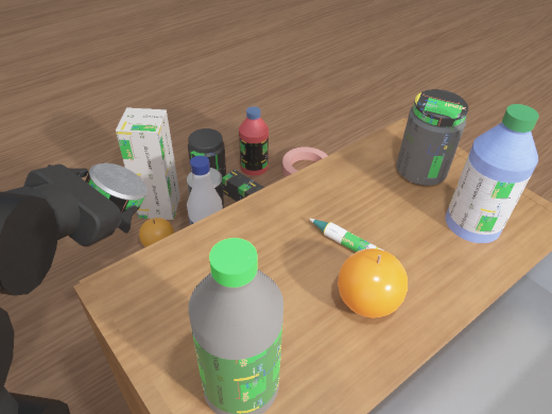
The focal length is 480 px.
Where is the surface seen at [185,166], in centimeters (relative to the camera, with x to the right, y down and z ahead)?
(-20.9, -9.5, 112.3)

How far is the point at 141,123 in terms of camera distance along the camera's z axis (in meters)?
0.86

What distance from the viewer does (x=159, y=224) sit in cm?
90.8

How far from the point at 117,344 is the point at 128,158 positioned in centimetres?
50.4

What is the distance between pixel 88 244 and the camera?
2.005 feet

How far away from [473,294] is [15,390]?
67.2cm

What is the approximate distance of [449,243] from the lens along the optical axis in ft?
1.80

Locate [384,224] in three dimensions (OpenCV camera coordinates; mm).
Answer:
(129, 21, 570)

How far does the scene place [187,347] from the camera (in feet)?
1.48

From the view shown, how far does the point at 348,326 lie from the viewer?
18.48 inches

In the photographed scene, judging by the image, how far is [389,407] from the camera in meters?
0.51

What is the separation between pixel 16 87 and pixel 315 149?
854 mm

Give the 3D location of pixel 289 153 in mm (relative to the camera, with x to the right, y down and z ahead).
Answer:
(32, -125, 1127)

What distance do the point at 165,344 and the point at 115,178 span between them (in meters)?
0.33

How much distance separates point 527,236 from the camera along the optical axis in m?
0.56

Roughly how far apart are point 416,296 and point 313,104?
0.91m

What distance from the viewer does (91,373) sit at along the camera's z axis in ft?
2.48
